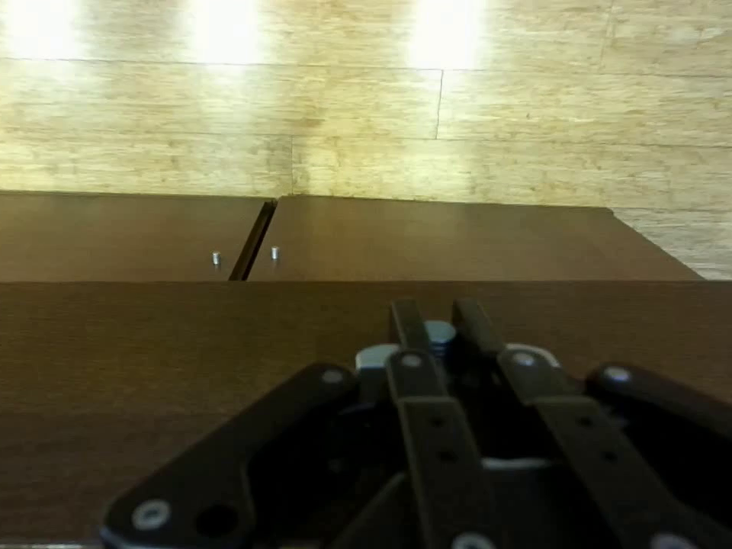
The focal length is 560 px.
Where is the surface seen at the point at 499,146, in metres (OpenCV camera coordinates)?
(0.284, -0.275, 1.218)

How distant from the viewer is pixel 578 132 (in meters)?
1.214

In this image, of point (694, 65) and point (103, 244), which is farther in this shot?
point (694, 65)

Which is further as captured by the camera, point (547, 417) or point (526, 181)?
point (526, 181)

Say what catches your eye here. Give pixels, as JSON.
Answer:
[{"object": "silver knob", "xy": [441, 332]}]

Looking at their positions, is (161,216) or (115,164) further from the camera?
(115,164)

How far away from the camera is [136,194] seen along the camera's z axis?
4.023 feet

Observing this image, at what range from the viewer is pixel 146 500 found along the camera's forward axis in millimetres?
84

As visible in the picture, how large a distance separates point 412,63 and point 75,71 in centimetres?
68.8

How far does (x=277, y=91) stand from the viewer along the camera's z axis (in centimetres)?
114.9

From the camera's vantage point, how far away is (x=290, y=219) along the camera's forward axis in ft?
3.514

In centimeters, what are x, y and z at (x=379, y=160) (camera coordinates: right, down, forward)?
(2.7, -24.8, 121.8)

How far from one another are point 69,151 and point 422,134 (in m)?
0.760

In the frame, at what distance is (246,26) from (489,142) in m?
0.552

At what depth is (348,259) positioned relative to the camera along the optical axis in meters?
0.890

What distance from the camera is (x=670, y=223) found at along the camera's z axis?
51.63 inches

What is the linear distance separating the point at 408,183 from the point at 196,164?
1.529ft

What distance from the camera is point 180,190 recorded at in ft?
4.018
